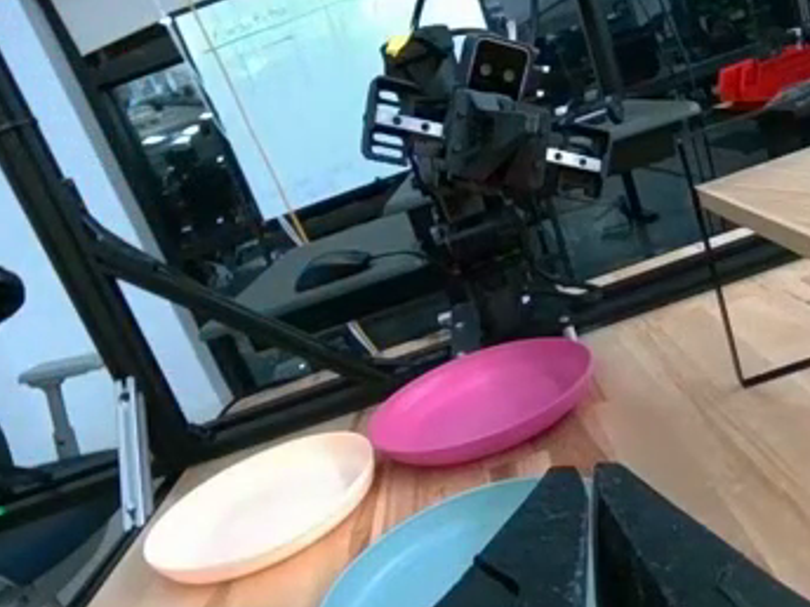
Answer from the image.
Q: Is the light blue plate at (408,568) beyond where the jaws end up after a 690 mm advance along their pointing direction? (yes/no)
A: no
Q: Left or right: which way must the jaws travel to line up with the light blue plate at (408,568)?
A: left
